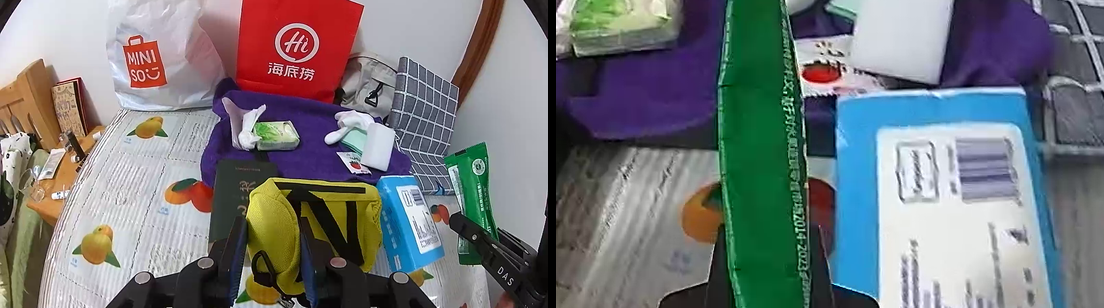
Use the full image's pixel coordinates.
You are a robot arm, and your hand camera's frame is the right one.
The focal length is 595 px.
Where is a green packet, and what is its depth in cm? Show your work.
Location: (762, 168)
Endpoints: (724, 240), (811, 231)
Size in pixels = sqrt((811 - 724)^2 + (240 - 231)^2) = 87 px
Real size: about 1.3 cm
Distance = focal length * real size / size in pixels = 595 * 1.3 / 87 = 8.9 cm
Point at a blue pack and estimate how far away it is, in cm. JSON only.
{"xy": [956, 223], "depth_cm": 21.7}
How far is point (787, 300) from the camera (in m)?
0.079
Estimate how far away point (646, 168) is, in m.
0.337
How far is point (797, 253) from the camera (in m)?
0.082
